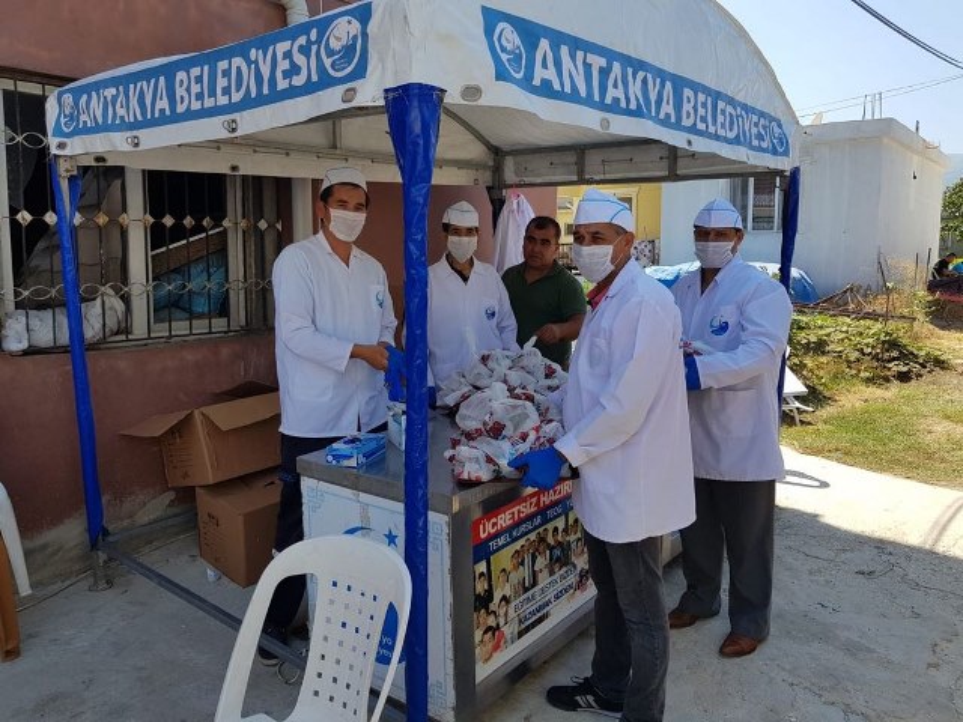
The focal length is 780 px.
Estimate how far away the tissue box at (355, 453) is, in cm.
277.9
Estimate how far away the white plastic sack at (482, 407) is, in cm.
293.2
